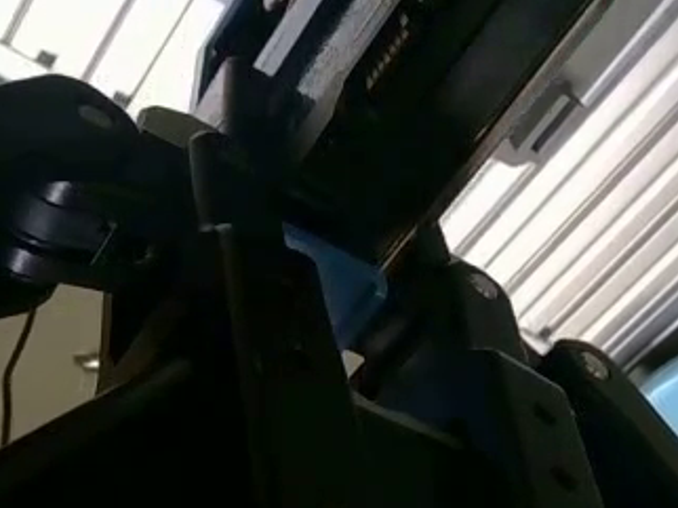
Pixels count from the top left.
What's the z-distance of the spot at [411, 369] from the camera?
It's roughly 0.12 meters from the lens.
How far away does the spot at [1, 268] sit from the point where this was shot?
The spot at [1, 268] sits about 0.10 meters away.
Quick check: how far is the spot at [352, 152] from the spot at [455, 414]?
Around 0.04 meters.
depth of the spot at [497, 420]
About 0.09 meters from the camera.
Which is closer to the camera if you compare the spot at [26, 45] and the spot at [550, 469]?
The spot at [550, 469] is in front.
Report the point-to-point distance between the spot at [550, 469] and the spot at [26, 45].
Looks like 0.35 meters.
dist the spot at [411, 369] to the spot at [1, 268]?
roughly 0.06 meters
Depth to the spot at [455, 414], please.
0.10 meters or so.
